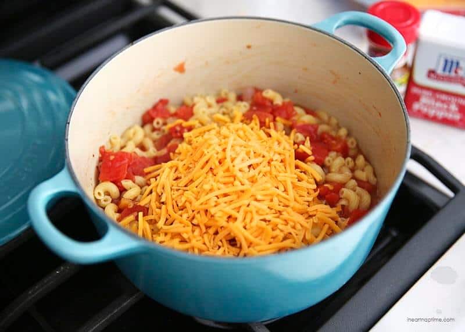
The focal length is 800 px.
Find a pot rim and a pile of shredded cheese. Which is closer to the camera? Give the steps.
Pot rim: pixel (260, 257), depth ≈ 46.0 cm
Pile of shredded cheese: pixel (235, 193), depth ≈ 54.3 cm
Compare the depths: 46.0 < 54.3
Answer: pot rim
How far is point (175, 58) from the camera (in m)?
0.636
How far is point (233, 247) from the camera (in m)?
0.531
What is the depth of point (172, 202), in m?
0.552
